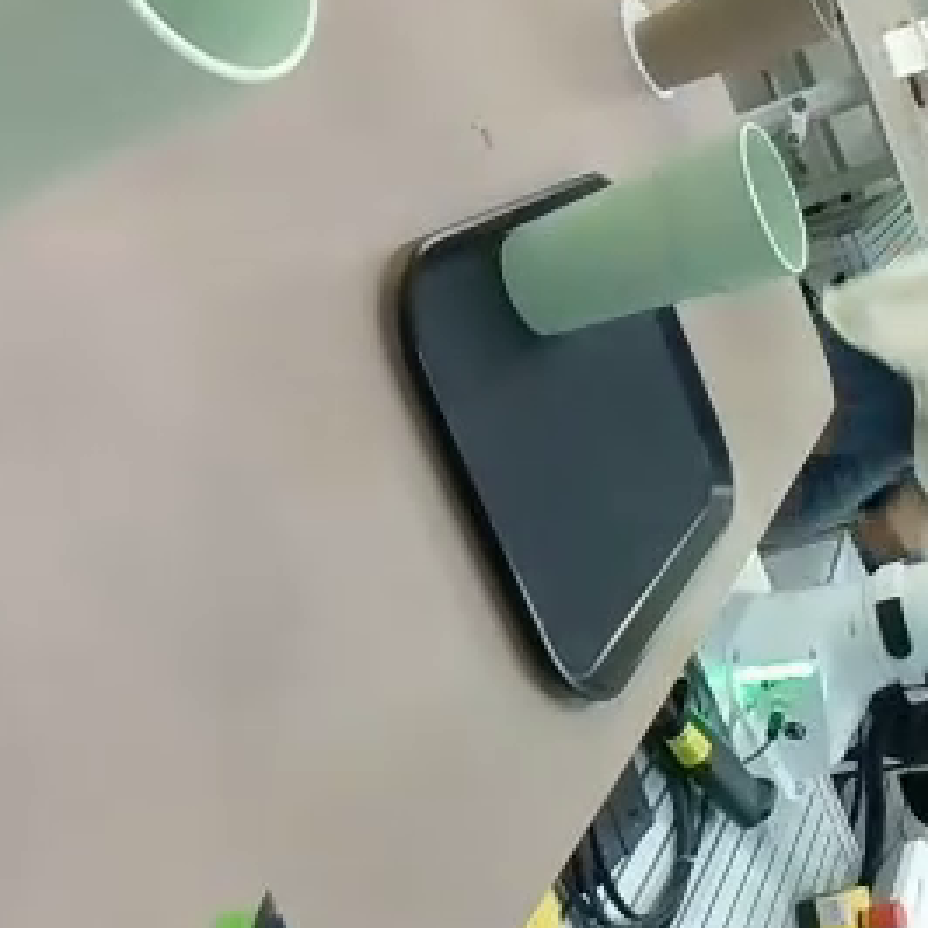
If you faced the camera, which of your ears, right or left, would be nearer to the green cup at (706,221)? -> Left.
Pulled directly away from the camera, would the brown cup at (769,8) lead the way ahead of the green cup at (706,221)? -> Yes.
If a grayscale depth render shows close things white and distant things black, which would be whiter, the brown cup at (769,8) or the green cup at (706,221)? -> The green cup.
